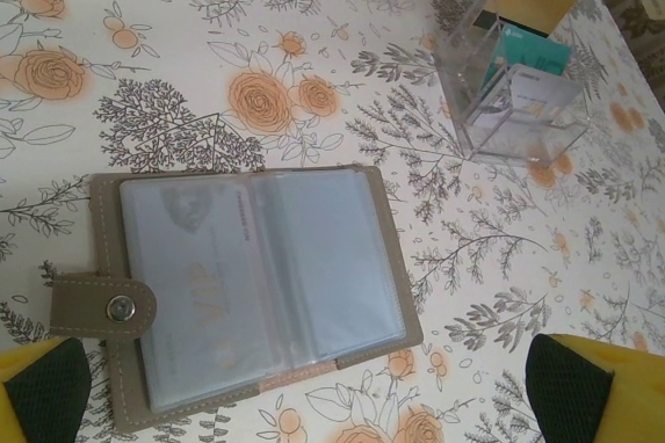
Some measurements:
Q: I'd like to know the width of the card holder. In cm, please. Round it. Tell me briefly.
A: Just about 10 cm.
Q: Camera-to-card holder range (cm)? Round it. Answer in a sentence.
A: It's roughly 21 cm from the lens.
